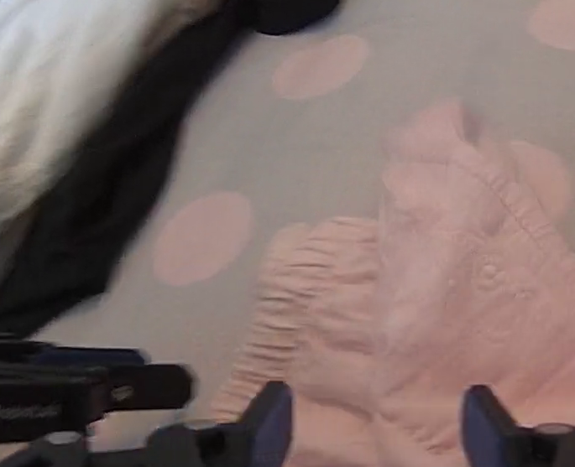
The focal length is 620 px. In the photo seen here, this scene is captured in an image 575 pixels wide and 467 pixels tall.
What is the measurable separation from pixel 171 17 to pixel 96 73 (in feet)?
0.24

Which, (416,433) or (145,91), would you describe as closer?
(416,433)

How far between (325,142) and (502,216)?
0.20m

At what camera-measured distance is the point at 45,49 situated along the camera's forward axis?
1.474ft

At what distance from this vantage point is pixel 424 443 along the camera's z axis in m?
0.16

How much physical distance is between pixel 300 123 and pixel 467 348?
10.02 inches

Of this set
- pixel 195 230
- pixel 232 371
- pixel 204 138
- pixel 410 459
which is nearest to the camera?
pixel 410 459

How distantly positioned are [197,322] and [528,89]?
227mm

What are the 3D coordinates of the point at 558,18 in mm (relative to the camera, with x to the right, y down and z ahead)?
(171, -141, 360)

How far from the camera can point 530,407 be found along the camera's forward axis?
163 mm

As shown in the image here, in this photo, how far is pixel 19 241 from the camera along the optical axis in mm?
439

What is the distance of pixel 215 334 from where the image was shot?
0.33 metres

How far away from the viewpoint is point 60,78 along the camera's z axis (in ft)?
1.43

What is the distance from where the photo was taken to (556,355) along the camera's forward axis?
0.17 m

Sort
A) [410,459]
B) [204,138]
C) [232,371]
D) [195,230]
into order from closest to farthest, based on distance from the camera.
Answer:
1. [410,459]
2. [232,371]
3. [195,230]
4. [204,138]

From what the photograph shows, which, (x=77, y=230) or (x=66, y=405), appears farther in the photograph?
(x=77, y=230)

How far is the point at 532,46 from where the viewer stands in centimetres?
35.3

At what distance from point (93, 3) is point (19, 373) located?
0.35 meters

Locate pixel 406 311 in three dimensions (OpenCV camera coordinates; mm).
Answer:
(35, 23, 181)

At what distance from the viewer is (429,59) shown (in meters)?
0.39

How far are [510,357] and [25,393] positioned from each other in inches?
5.63

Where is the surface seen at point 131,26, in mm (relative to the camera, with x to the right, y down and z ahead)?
(-118, -151, 435)

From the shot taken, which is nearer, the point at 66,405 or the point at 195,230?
the point at 66,405
